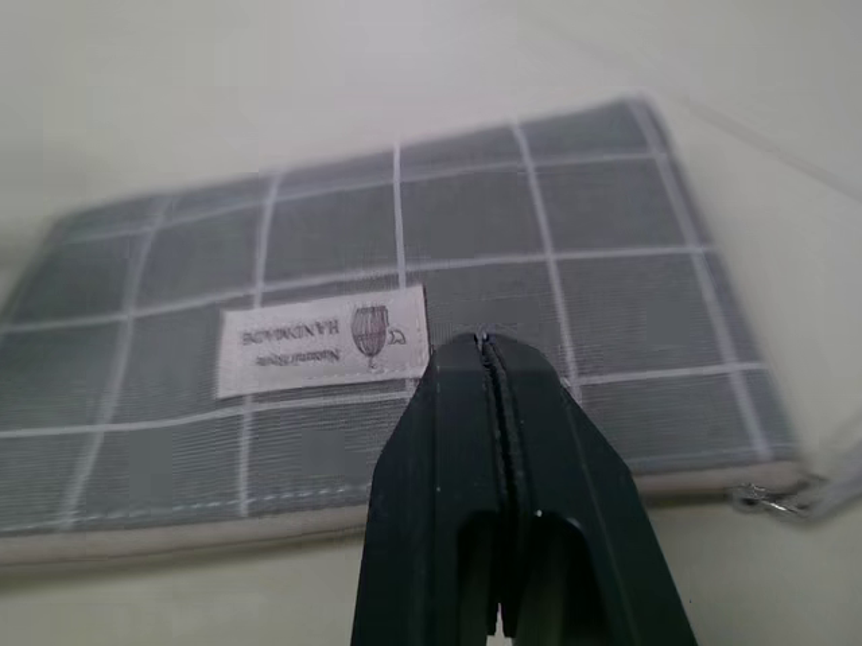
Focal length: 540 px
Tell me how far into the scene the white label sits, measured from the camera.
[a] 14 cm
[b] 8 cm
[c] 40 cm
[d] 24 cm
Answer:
[a] 14 cm
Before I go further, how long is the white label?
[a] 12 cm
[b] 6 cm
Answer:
[b] 6 cm
